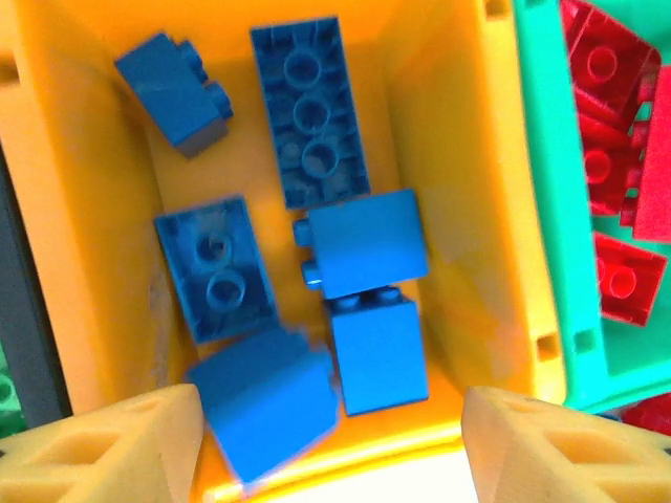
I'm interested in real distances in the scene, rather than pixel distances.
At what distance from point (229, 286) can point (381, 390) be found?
67 millimetres

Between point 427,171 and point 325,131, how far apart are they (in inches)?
1.58

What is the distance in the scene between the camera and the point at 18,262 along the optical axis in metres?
0.089

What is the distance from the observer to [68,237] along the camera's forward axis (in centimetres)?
8.9

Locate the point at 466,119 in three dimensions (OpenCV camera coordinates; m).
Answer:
(0.038, -0.037, 0.113)

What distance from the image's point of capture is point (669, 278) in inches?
7.61

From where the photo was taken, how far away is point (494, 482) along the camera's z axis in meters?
0.077

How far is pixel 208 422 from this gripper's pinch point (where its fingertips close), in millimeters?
46

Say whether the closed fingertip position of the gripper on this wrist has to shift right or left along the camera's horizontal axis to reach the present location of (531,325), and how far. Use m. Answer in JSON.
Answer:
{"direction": "right", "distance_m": 0.052}

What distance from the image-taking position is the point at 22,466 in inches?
2.32

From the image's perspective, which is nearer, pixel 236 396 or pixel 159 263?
pixel 236 396

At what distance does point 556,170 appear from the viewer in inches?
4.04

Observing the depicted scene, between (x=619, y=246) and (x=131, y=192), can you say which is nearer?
(x=131, y=192)

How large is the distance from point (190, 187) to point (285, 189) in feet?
0.130

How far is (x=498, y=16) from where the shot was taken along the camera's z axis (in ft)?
0.326

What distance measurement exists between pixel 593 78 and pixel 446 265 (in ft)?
0.311

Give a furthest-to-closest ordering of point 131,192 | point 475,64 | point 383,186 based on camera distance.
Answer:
point 383,186 > point 131,192 > point 475,64

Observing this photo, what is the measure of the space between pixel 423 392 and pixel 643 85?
0.145 meters

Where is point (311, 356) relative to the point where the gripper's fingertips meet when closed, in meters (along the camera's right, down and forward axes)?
(-0.006, -0.003, 0.036)

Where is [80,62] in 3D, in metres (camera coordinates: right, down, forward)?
(-0.067, -0.051, 0.109)

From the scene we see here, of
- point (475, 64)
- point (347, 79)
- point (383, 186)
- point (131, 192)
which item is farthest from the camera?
point (383, 186)

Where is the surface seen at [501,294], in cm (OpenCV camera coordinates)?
(4.8, 1.2, 11.5)

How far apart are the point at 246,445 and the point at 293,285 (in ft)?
0.223

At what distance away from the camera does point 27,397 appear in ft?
0.304

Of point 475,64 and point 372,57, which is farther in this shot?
point 372,57

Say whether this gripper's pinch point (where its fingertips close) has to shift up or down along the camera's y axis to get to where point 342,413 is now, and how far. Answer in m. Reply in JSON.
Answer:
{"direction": "down", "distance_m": 0.025}

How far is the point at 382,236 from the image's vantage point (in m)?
0.145
